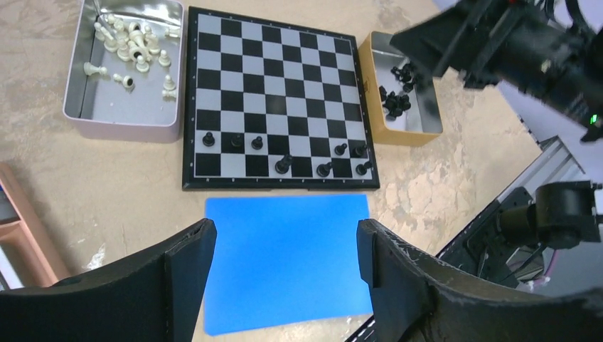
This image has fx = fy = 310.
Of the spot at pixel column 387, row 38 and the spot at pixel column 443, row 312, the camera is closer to the spot at pixel column 443, row 312.
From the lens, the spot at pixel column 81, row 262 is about 32.8 cm away.
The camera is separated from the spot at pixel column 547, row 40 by 25.6 cm.
